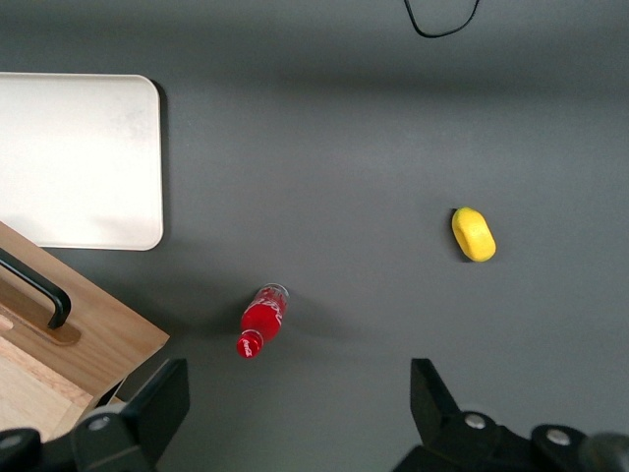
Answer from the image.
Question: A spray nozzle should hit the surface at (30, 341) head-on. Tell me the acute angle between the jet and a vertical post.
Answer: 87 deg

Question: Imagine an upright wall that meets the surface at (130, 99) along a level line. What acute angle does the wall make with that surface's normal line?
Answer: 1 deg

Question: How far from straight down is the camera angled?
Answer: 8 deg

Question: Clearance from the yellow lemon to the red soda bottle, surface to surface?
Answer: 10.5 in

